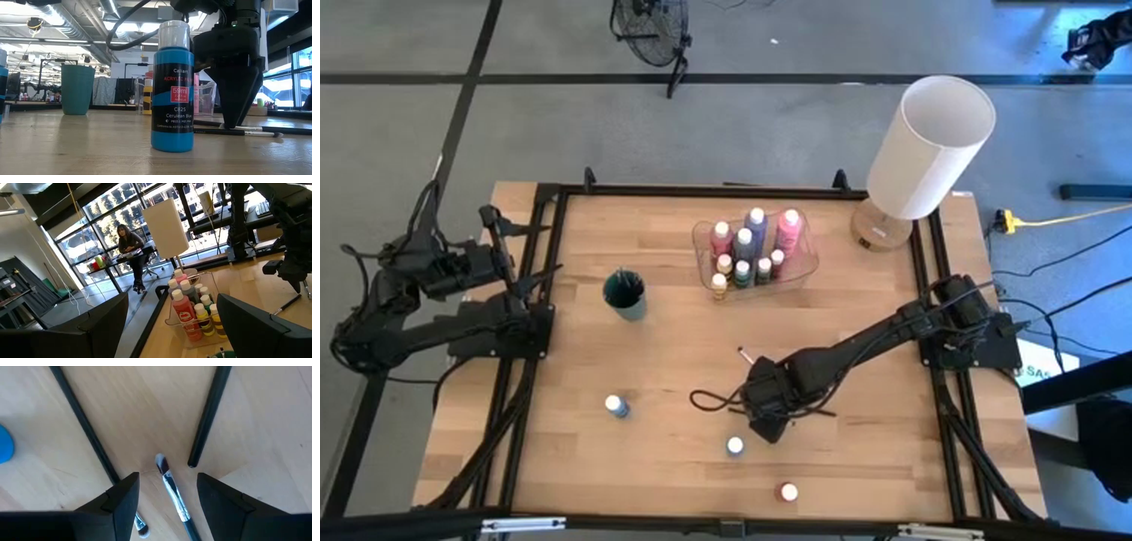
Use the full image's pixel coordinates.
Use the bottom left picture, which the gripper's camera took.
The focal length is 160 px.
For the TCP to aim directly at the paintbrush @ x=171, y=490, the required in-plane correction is 0.1 inches to the right and 0.4 inches down.
